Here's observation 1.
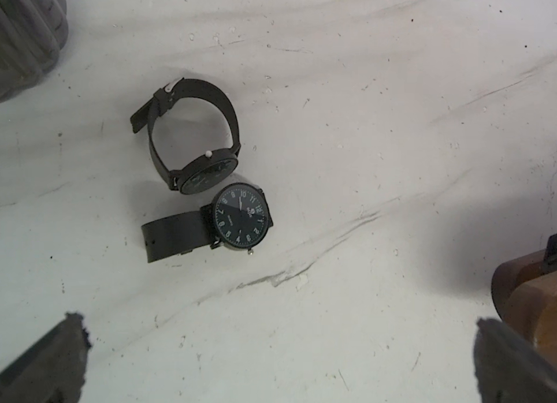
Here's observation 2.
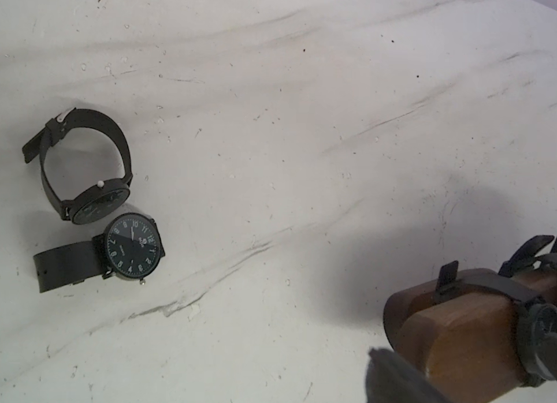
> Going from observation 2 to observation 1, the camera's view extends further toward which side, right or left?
left
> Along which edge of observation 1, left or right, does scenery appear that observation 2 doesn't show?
left
